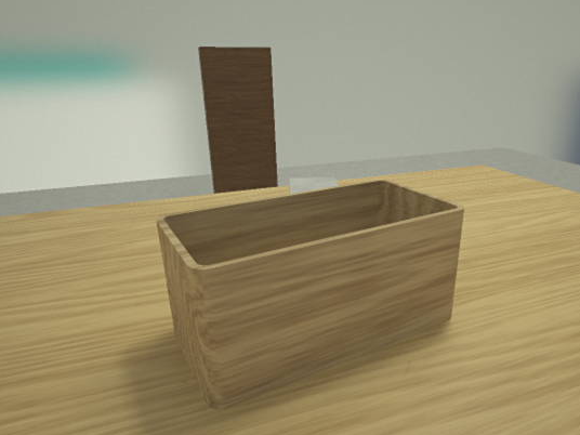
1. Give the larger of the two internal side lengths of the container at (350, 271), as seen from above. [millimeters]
194
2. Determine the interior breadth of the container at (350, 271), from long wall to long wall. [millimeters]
95
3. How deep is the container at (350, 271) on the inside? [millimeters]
89
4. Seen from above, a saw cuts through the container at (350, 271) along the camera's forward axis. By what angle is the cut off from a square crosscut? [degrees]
26
